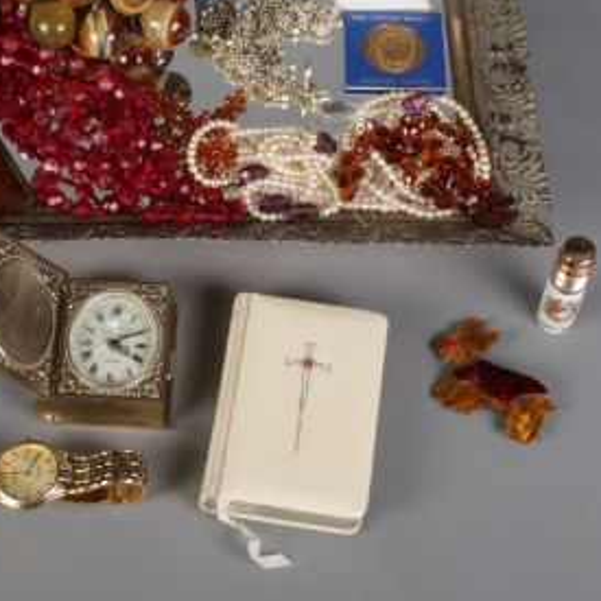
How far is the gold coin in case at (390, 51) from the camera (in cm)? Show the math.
Endpoints: (363, 48), (425, 48)
Real span ≈ 3.9 cm
Span in pixels = 425 - 363 = 62 px
Focal length ≈ 1050 px
Depth = focal length × real span / span in pixels = 1050 × 3.9 / 62 = 66.0 cm
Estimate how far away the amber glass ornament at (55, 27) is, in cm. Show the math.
Endpoints: (53, 0), (53, 49)
Real span ≈ 3.0 cm
Span in pixels = 49 - 0 = 49 px
Depth = focal length × real span / span in pixels = 1050 × 3.0 / 49 = 64.3 cm
